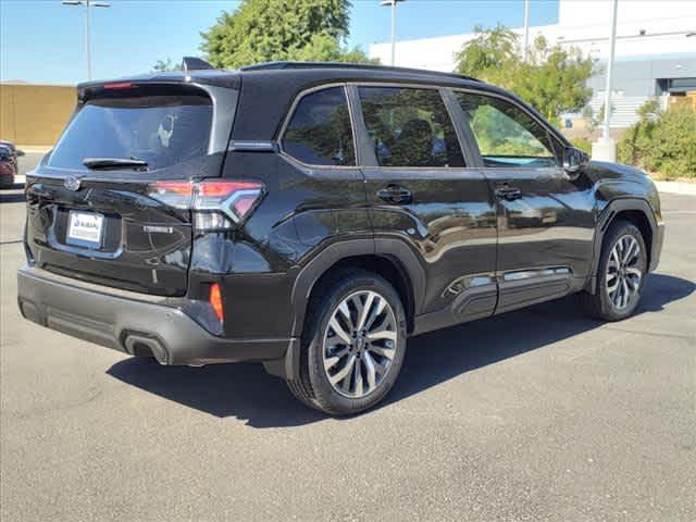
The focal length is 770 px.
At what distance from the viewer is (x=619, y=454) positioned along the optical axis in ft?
12.2

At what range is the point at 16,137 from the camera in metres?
41.6

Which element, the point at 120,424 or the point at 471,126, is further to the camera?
the point at 471,126

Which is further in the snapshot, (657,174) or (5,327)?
(657,174)

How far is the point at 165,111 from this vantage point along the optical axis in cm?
386

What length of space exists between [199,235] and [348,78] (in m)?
1.31

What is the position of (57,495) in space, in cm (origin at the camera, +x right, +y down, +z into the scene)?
(-126, 101, 335)

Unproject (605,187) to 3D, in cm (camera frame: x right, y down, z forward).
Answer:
(190, -54, 572)

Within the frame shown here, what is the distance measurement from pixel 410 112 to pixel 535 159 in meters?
1.34

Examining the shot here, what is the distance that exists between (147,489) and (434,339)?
2.85 m

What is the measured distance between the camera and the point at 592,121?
28.2 m

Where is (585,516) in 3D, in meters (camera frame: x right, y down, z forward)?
(0.96, 1.03, 3.13)

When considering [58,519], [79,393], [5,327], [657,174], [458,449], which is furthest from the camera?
[657,174]

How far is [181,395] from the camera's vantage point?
457cm

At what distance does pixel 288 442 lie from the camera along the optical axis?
3877mm

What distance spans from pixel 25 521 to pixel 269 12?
4216cm

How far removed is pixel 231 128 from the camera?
3650 mm

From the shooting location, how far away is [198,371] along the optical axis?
16.4ft

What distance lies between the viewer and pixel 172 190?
3551 mm

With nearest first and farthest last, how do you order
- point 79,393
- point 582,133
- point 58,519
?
point 58,519 → point 79,393 → point 582,133

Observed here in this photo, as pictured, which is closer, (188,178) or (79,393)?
(188,178)

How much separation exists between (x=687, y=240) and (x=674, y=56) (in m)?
50.2

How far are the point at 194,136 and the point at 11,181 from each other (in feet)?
41.6
